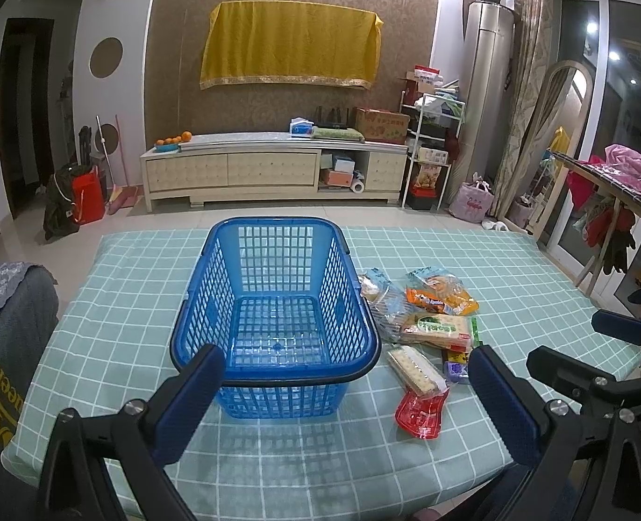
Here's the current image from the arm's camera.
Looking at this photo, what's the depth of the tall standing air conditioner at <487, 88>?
1.43 metres from the camera.
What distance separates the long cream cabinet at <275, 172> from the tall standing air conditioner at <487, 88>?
Approximately 1.54 metres.
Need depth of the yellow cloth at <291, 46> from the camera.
Roughly 1.44 metres from the viewpoint.
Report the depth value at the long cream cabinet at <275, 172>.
Its depth is about 1.65 metres.
